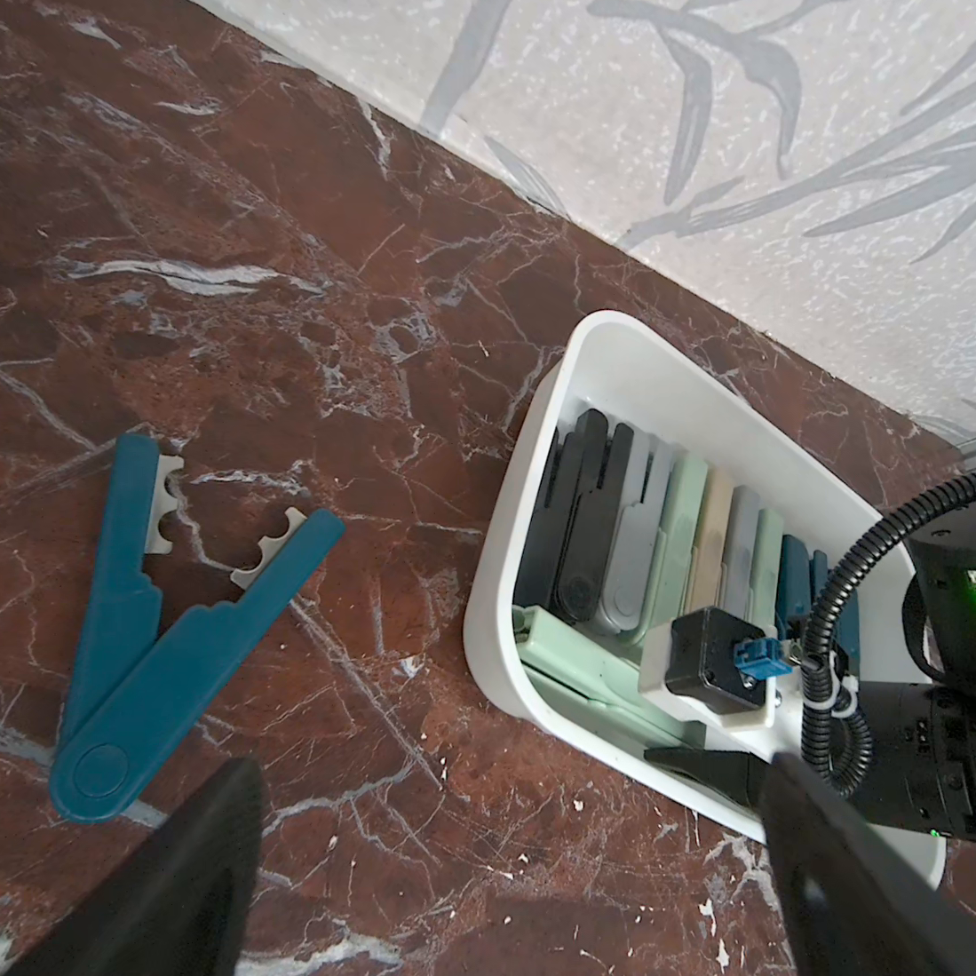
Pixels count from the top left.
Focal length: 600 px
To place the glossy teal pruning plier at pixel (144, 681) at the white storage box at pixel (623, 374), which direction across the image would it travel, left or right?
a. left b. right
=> b.
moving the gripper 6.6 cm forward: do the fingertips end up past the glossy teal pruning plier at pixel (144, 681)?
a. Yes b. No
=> b.
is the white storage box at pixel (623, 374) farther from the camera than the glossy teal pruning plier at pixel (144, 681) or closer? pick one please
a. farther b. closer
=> a.
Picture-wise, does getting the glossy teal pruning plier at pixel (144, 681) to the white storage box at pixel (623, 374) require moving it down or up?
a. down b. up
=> b.
